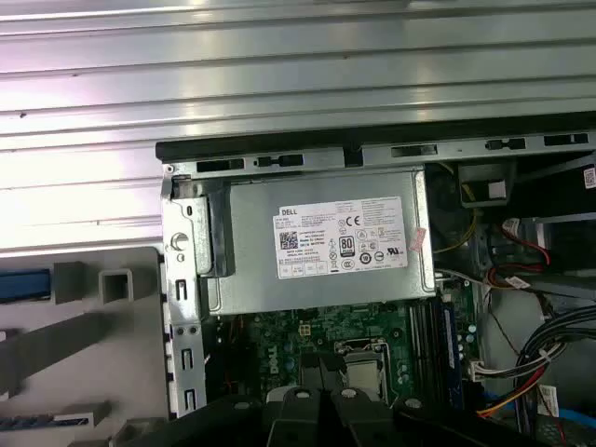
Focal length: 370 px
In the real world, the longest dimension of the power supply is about 115 mm.
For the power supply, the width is 78 mm.
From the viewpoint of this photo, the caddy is 315 mm away.
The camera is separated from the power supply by 219 mm.
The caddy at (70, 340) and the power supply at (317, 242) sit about 245 mm from each other.
